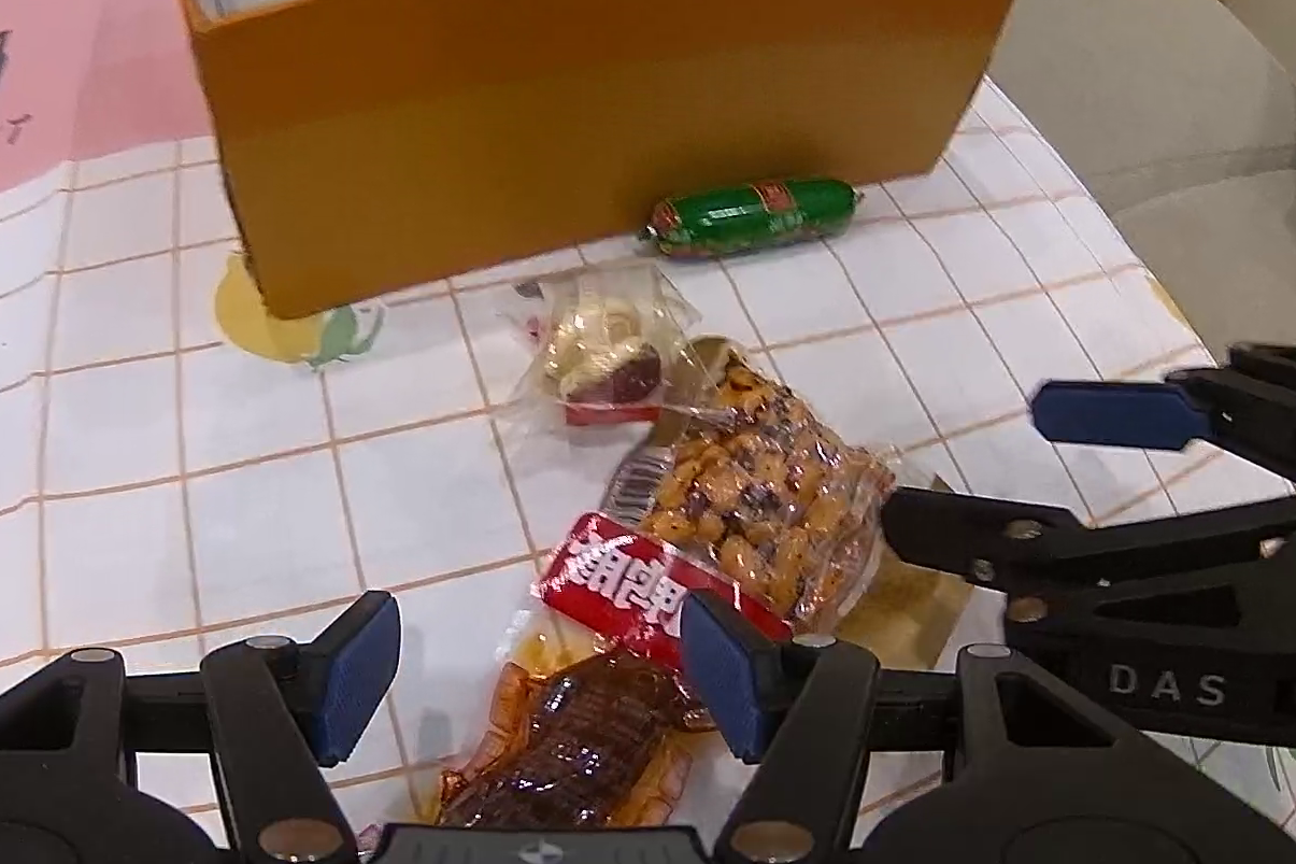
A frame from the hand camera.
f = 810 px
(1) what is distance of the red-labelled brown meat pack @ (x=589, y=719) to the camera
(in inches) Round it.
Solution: 7 in from the camera.
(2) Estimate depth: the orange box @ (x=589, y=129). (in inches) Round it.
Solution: It's 9 in away.
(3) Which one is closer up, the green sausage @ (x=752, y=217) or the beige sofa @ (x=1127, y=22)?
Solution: It's the green sausage.
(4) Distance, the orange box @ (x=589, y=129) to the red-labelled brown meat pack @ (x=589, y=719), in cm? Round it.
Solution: Approximately 17 cm.
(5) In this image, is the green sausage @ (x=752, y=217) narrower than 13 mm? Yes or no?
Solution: No.
